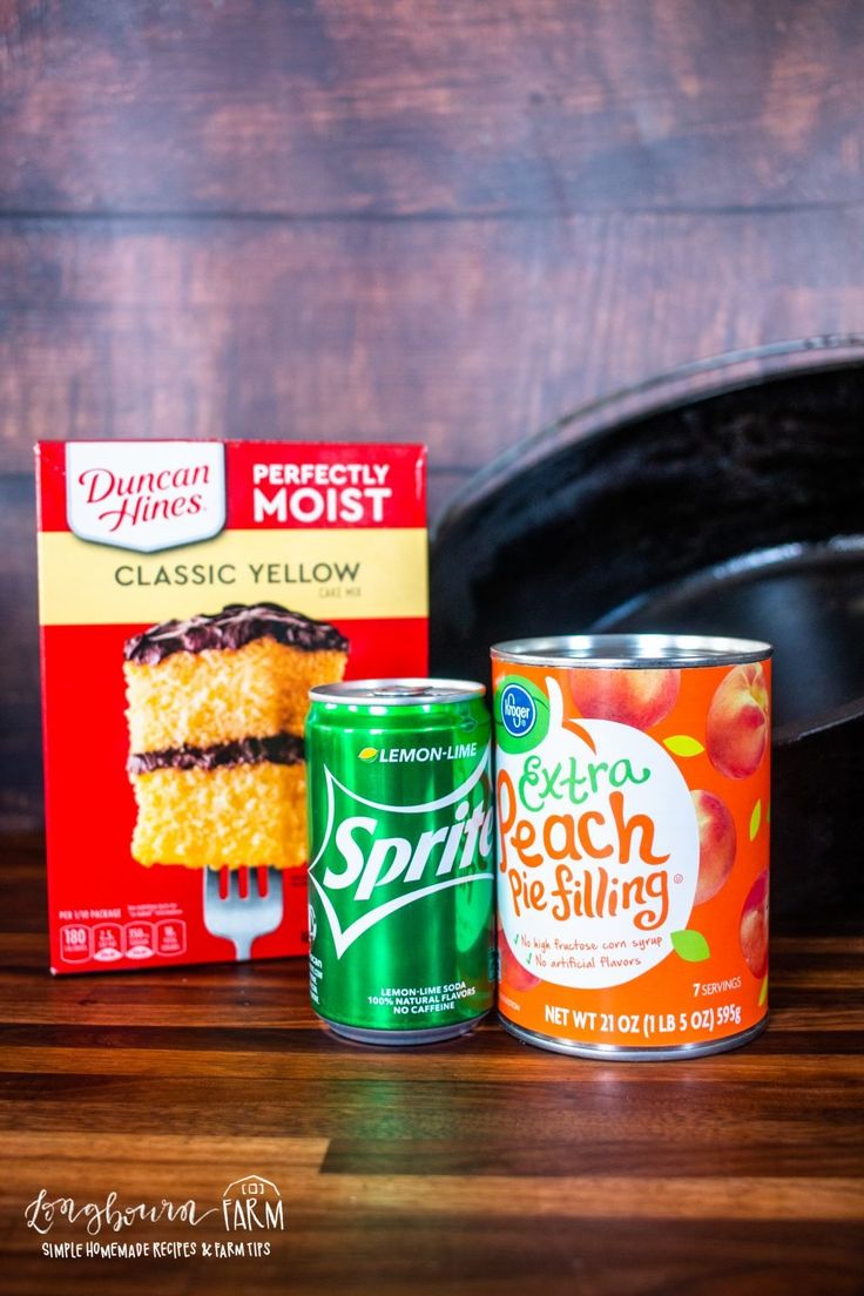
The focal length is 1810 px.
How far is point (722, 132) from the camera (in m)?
0.77
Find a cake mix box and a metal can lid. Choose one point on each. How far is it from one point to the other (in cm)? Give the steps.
Cake mix box: pixel (208, 677), depth ≈ 57.1 cm
Metal can lid: pixel (630, 652), depth ≈ 55.7 cm
Offset in the image plane ≈ 13.2 cm
Depth offset = 57.1 - 55.7 = 1.4 cm
Distance = sqrt(offset in the image plane^2 + depth offset^2) = sqrt(13.2^2 + 1.4^2) = 13.3 cm
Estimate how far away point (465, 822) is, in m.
0.52
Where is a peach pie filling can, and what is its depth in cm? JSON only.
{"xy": [633, 842], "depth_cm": 50.0}
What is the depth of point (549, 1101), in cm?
48.1
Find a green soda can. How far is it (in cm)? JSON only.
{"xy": [399, 858], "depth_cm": 51.0}
